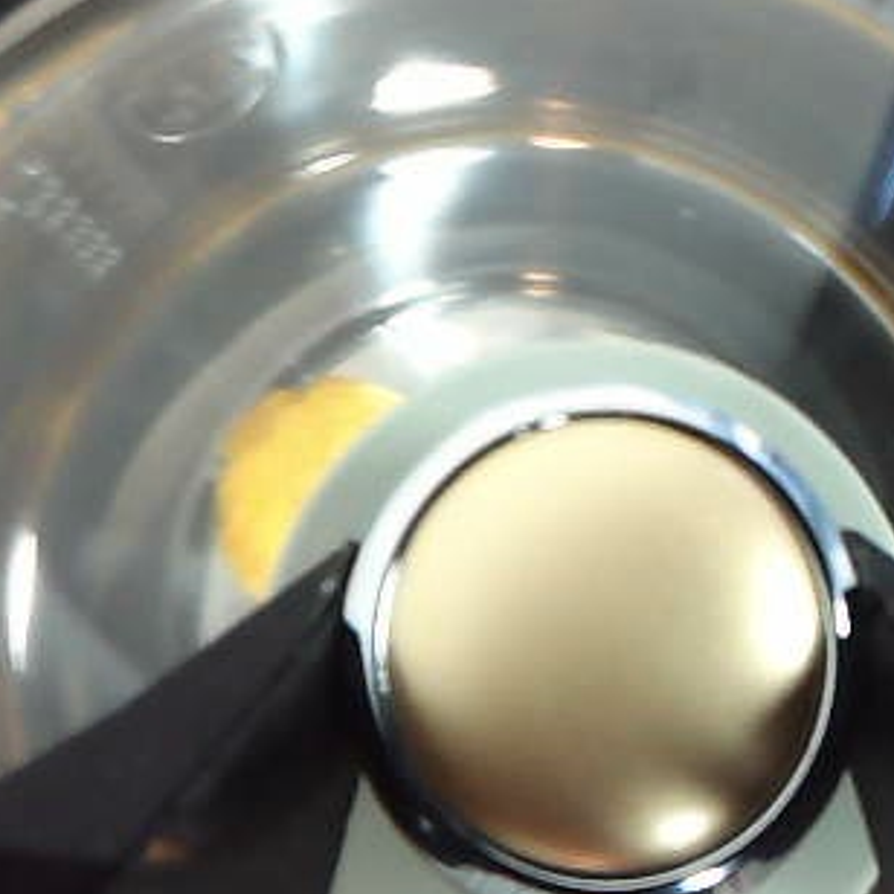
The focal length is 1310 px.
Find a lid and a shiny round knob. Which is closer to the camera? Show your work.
Lid: pixel (378, 123), depth ≈ 18.5 cm
Shiny round knob: pixel (610, 640), depth ≈ 10.6 cm
Compare the depths: 10.6 < 18.5
Closer to the camera: shiny round knob
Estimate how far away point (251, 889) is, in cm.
9.2
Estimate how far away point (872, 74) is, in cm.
18.1
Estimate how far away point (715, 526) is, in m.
0.11
